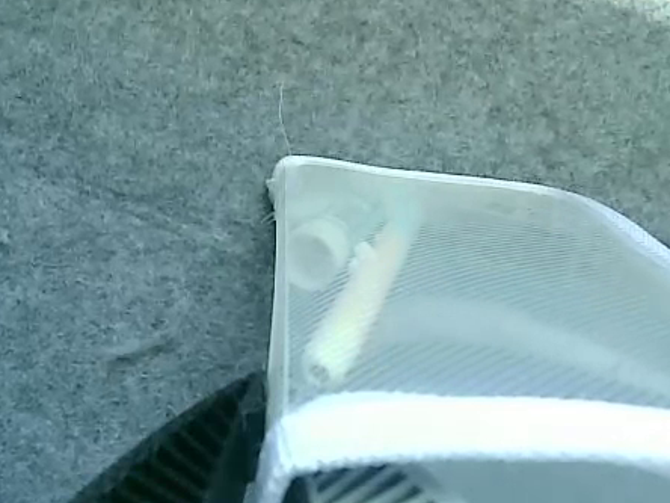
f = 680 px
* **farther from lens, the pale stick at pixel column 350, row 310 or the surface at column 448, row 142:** The surface at column 448, row 142.
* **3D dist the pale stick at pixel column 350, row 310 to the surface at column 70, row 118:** 15.0 centimeters.
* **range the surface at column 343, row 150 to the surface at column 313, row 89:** 3.0 centimeters.
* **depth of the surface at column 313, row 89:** 30.1 centimeters.
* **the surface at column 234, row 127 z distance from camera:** 29.6 centimeters.
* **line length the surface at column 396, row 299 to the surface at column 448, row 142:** 7.9 centimeters.
